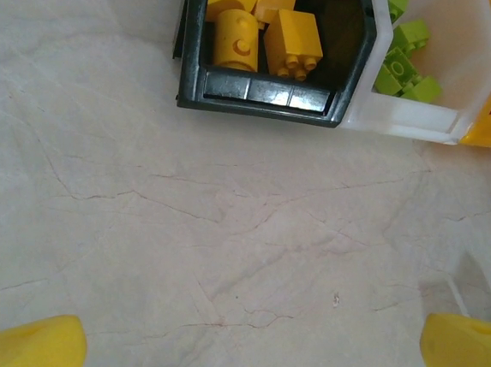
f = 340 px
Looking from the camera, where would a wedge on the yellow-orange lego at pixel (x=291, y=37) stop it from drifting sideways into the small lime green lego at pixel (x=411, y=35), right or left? Right
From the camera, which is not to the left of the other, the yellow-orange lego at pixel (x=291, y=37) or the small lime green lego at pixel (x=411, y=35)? The small lime green lego
